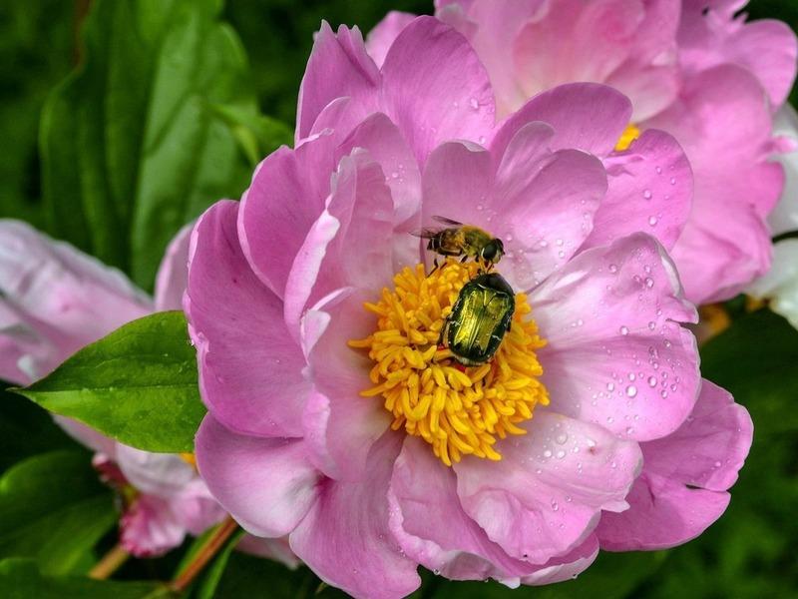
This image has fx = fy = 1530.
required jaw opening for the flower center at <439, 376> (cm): 3.6
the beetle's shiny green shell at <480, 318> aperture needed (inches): 0.4
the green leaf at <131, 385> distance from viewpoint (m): 0.273
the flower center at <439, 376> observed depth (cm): 28.9
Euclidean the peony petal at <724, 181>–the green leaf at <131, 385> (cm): 14.0
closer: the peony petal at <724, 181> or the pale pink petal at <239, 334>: pale pink petal
